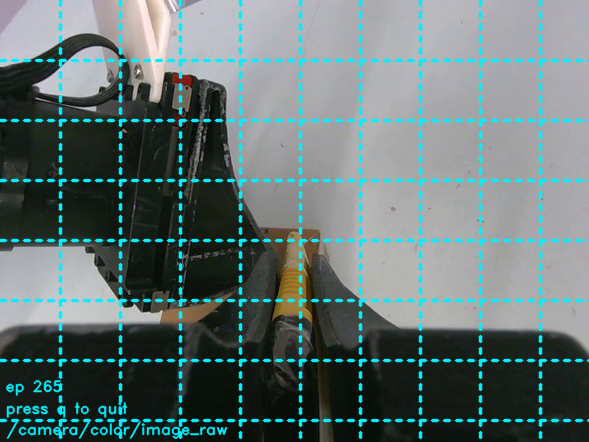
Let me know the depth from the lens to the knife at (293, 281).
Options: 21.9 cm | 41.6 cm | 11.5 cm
11.5 cm
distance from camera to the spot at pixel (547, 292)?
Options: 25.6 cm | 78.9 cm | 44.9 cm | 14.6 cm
25.6 cm
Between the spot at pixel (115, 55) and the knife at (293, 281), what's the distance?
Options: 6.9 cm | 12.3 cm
12.3 cm
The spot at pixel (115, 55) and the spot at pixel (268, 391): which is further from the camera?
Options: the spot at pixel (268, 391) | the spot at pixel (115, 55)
the spot at pixel (115, 55)
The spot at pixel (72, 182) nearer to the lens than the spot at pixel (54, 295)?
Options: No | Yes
Yes
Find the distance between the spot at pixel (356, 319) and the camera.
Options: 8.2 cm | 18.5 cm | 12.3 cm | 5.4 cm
8.2 cm
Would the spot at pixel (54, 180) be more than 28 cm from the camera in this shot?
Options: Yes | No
No
